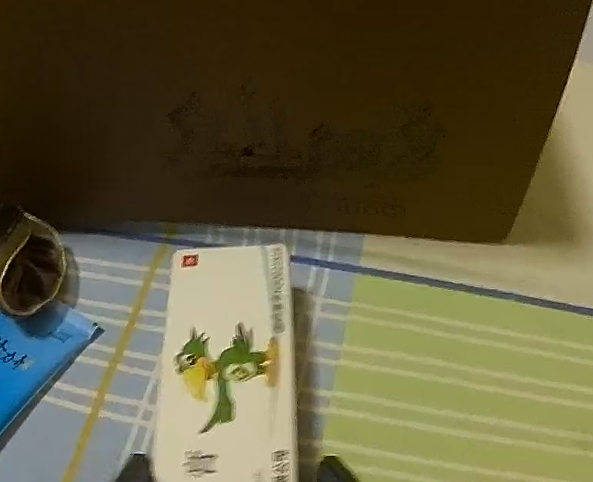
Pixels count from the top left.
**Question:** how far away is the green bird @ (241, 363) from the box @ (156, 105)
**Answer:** 8.4 cm

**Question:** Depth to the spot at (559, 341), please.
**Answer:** 19.5 cm

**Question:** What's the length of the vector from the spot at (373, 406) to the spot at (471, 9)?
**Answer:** 12.4 cm

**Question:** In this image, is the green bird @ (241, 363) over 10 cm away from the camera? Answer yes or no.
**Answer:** Yes

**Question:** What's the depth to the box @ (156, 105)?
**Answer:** 17.7 cm

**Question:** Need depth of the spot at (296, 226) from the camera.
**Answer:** 22.3 cm

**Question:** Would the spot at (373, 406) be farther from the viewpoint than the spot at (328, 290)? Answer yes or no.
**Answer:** No

